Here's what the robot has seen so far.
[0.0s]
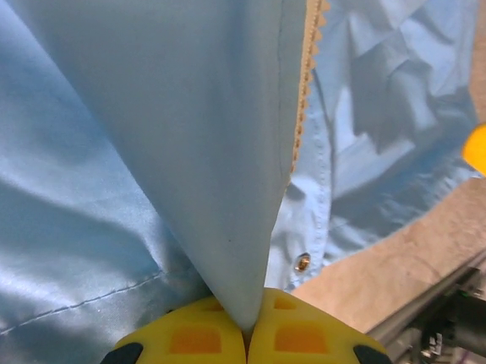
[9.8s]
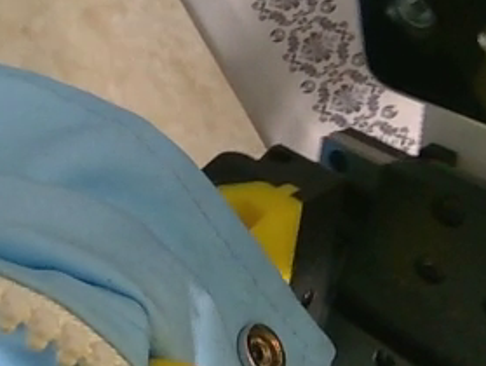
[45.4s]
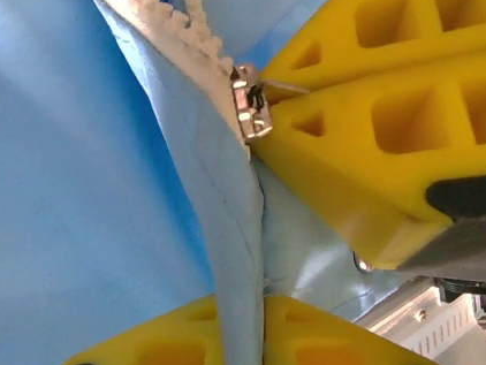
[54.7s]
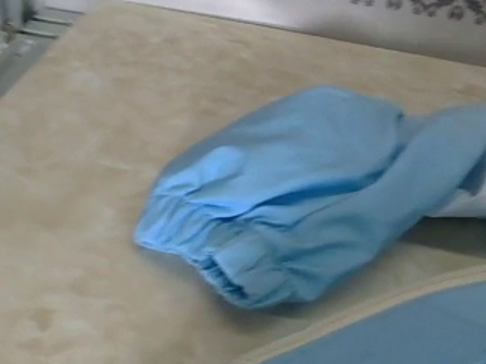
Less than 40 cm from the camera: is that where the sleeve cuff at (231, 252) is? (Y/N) Y
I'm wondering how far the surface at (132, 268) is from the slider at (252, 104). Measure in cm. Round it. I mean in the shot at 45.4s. 21 cm
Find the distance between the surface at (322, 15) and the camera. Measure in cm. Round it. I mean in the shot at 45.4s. 8 cm
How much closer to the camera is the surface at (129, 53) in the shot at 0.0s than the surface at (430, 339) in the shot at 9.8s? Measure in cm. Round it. 6 cm
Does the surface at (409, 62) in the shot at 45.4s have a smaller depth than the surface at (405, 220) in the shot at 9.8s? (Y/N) Y
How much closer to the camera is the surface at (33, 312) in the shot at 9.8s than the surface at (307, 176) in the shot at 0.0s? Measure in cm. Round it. 11 cm
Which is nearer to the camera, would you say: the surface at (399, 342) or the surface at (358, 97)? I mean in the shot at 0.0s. the surface at (358, 97)
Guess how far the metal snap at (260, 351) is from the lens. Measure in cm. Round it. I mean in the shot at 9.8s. 12 cm
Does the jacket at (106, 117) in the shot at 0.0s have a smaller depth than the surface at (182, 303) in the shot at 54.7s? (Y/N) Y
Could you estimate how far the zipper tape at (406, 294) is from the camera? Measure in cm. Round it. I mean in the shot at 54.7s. 25 cm
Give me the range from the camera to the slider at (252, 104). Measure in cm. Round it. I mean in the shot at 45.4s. 8 cm
